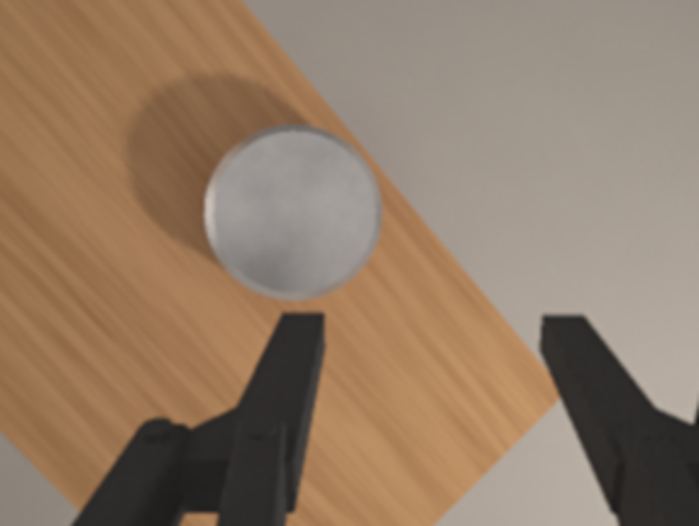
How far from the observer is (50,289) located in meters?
0.342

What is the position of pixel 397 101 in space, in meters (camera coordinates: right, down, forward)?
(0.026, -0.089, 0.365)

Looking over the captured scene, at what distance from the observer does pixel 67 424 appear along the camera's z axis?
0.346m

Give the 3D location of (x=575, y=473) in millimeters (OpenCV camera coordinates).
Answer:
(131, 121, 391)

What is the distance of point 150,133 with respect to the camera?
34.5 centimetres

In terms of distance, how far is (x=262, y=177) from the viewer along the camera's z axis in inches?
12.61

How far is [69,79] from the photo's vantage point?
338mm

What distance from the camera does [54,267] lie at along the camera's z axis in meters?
0.342

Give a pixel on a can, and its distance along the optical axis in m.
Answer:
(294,211), 0.323 m

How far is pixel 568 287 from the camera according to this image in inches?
15.17

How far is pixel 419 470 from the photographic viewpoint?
376 mm
